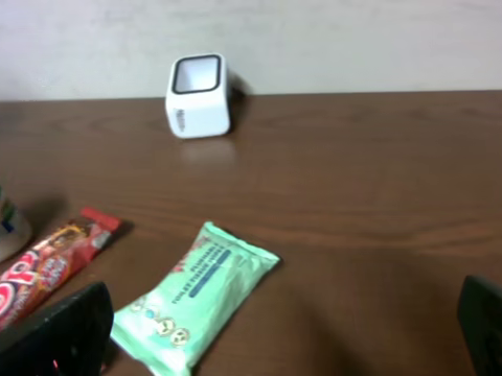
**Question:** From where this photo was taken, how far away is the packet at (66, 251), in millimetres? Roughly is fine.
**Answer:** 318 millimetres

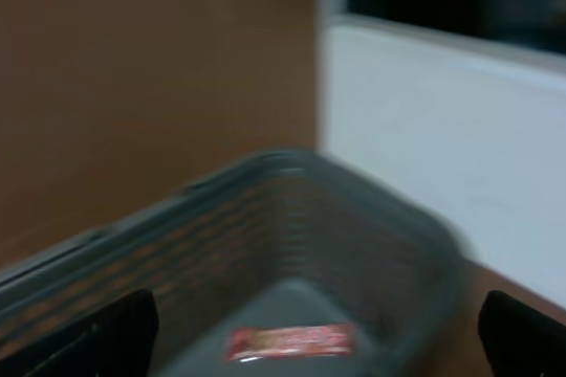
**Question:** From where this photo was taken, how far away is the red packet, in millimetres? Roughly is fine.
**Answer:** 493 millimetres

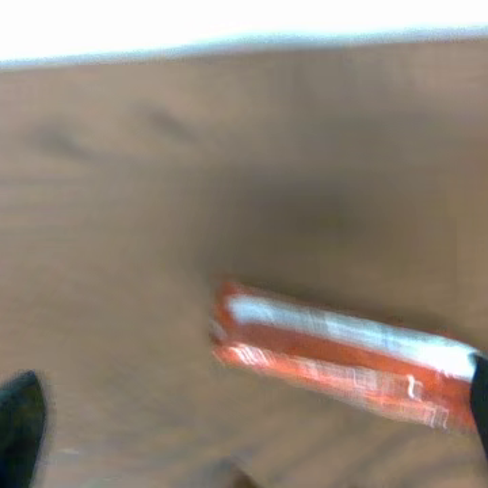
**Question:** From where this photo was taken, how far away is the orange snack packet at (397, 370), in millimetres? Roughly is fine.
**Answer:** 238 millimetres

